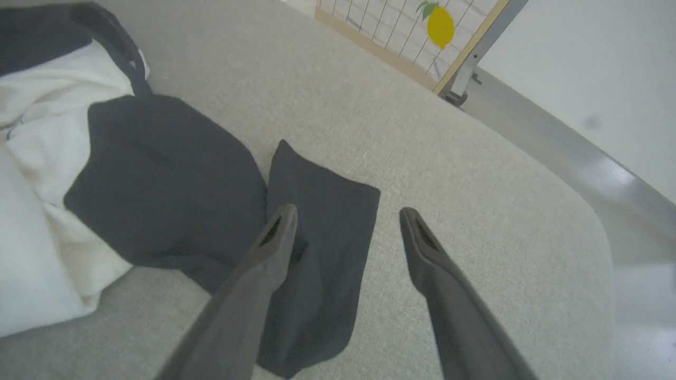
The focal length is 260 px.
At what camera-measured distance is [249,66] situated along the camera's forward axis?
0.872 ft

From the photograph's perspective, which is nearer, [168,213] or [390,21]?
[168,213]

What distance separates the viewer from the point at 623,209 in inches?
36.94

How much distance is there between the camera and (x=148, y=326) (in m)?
0.163

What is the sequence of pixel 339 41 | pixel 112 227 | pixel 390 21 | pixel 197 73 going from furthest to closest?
pixel 390 21 → pixel 339 41 → pixel 197 73 → pixel 112 227

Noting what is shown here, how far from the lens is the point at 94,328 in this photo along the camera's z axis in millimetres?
157

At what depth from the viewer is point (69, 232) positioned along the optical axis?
15.1cm

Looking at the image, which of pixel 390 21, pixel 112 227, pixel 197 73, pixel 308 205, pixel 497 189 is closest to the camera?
pixel 112 227

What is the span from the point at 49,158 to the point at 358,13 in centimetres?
83.4

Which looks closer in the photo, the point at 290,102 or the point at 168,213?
the point at 168,213

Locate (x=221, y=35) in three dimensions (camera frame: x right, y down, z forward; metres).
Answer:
(-0.123, -0.165, 0.275)

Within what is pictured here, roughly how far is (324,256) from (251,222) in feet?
0.195

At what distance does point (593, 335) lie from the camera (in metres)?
0.236

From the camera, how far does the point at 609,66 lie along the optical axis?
0.697m

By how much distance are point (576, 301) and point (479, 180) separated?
0.494ft

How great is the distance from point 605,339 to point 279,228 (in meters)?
0.346

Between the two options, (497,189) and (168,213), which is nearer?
(168,213)

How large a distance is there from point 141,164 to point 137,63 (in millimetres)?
112

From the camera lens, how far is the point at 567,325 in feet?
0.760

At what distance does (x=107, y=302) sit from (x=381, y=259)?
0.192 metres

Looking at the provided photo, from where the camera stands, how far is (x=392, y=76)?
1.066 ft

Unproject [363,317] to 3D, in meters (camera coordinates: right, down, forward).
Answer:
(0.020, 0.096, 0.193)

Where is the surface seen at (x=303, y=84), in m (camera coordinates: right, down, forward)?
(-0.034, -0.110, 0.274)
